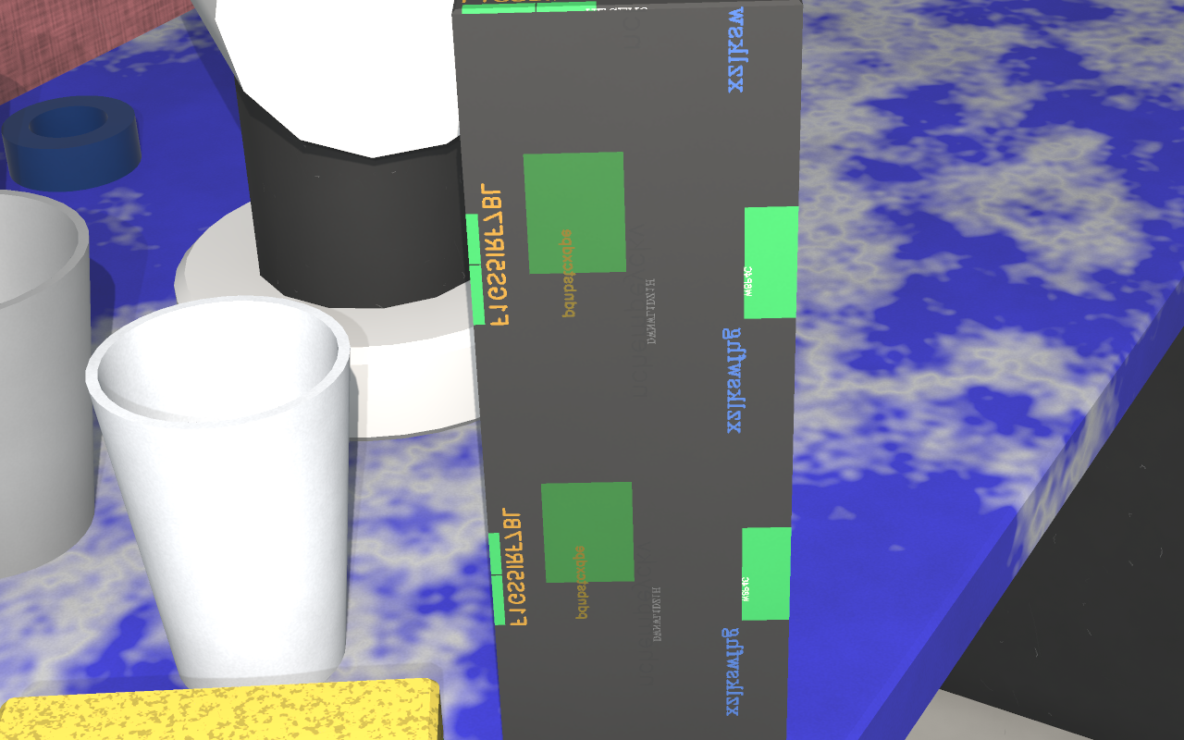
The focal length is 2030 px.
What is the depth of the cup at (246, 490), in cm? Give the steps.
True size ≈ 5.7 cm
Endpoints: (122, 496), (347, 486)
Apparent size = sqrt((347 - 122)^2 + (496 - 486)^2) = 225 px
Distance from the camera = focal length * true size / apparent size = 2030 * 5.7 / 225 = 51.4 cm
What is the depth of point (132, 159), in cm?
83.5
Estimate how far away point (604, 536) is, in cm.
47.4
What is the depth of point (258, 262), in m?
0.68
